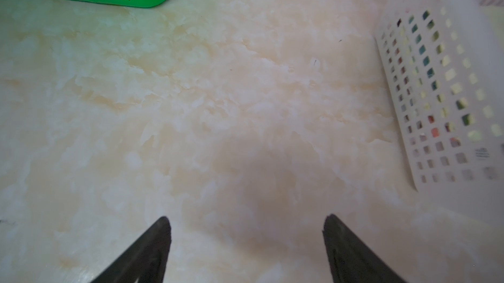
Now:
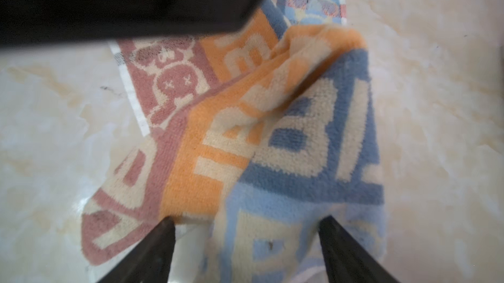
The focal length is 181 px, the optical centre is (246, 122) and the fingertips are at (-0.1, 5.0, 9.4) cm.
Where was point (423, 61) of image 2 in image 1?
[303, 80]
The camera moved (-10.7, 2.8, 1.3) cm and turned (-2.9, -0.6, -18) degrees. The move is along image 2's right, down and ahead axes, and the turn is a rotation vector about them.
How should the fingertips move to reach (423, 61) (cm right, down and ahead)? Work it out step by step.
Same point in image 1: (303, 80)
Lens distortion: small
Corrected for the turn = (303, 80) rotated by (2.9, 0.6, 18) degrees = (317, 91)
Shift in x = 317 - 423 = -106 px
Pixels from centre = 317 - 246 = 71 px
Depth = (focal length * move right - pixels from centre * move ahead) / shift = (181 * (-10.7) - 71 * 1.3) / (-106) = (-1936.7 - 92.3) / (-106) = -2029 / (-106) = 19.1 cm
Right of the camera ≈ 18.7 cm
Down from the camera ≈ -6.1 cm
Offset = (right, down, depth) - fingertips = (18.7, -6.1, 19.1) - (-0.1, 5.0, 9.4) = (18.8, -11.1, 9.7) cm
Would closing now pinch that exact spot? no
